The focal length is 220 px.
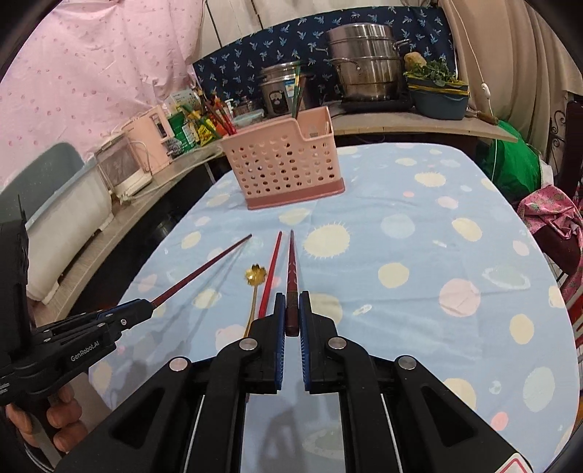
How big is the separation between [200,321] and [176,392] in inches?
9.00

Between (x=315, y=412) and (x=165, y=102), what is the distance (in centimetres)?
141.2

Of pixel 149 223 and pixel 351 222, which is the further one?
pixel 149 223

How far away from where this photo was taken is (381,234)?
279 millimetres

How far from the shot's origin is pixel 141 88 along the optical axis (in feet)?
2.315

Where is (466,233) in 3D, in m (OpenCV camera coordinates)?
(0.230, -0.014, 0.234)

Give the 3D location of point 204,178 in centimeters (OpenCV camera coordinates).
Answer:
(-33.7, -25.2, 79.1)

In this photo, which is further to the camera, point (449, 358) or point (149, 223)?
point (149, 223)

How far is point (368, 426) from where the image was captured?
0.038 meters

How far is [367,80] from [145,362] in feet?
3.149

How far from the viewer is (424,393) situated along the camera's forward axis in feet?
0.159

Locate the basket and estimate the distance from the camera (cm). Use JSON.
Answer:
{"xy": [284, 171], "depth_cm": 36.9}

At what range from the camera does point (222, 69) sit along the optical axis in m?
0.982

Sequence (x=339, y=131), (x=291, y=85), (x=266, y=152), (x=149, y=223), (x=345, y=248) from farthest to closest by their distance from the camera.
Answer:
(x=291, y=85)
(x=149, y=223)
(x=339, y=131)
(x=266, y=152)
(x=345, y=248)

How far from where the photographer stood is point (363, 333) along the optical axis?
192mm

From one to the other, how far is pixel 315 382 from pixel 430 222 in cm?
28.5

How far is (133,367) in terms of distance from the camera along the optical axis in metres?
0.213

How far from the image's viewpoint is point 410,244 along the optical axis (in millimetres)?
252
